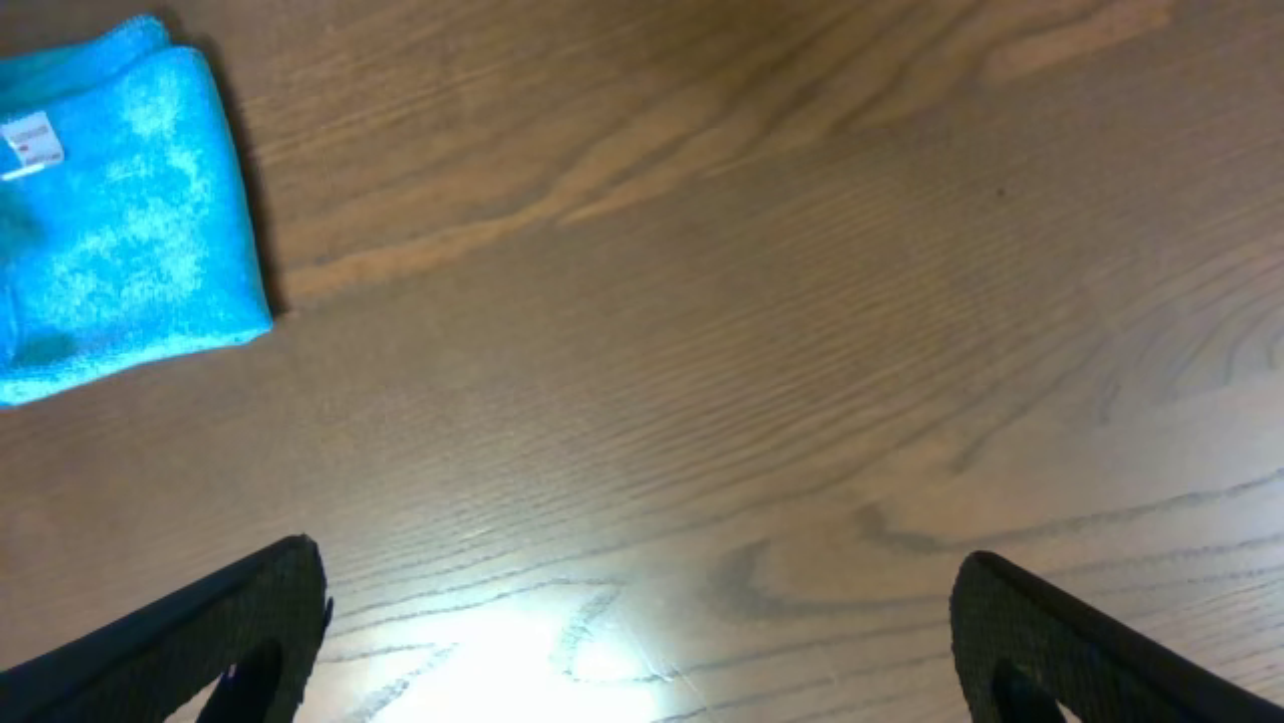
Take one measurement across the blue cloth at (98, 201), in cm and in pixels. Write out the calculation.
Actual span ≈ 15.5 cm
Endpoints: (60, 48), (138, 361)
Apparent span = √((138 - 60)² + (361 - 48)²) = 323 px
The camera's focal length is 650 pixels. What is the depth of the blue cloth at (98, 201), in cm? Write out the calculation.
Depth = focal length × actual span / apparent span = 650 × 15.5 / 323 = 31.2 cm
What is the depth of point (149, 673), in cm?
6.2
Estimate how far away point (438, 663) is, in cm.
32.5
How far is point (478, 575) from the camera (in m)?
0.326
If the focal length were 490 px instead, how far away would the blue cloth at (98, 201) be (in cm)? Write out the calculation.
Depth = focal length × actual span / apparent span = 490 × 15.5 / 323 = 23.5 cm
